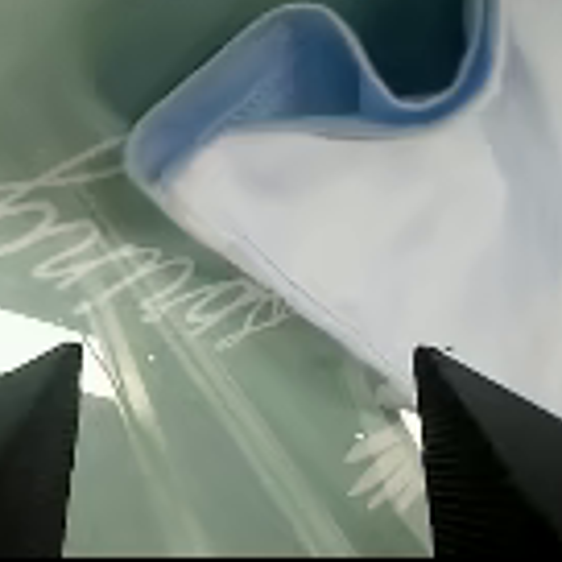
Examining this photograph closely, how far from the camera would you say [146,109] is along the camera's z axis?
0.201 metres

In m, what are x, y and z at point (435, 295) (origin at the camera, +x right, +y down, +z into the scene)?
(0.044, 0.004, 0.284)

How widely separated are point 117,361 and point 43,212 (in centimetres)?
5.3

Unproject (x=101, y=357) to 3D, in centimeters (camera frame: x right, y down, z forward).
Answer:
(-4.3, 1.8, 23.8)

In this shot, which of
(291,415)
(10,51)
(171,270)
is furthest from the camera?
(291,415)

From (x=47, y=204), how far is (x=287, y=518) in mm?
172

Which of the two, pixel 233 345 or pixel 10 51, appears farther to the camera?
pixel 233 345

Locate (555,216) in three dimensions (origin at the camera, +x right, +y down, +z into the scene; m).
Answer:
(0.080, -0.019, 0.291)

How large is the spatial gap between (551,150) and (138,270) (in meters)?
0.119

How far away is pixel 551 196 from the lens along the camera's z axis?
0.927 ft

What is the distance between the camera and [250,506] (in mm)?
320

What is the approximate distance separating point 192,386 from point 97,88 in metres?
0.099

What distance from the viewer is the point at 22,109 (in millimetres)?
184

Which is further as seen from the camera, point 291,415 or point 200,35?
point 291,415

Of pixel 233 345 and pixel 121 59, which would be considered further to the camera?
pixel 233 345

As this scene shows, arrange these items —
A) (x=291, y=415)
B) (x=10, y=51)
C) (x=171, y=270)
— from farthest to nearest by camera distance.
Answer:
(x=291, y=415)
(x=171, y=270)
(x=10, y=51)

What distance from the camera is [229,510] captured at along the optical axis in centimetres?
31.4

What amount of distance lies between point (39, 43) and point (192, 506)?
0.167 metres

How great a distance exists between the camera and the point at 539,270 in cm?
30.5

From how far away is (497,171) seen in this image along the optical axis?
26.6cm

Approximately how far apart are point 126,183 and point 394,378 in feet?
0.397

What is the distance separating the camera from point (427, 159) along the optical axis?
252 millimetres

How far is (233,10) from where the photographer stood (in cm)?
19.7
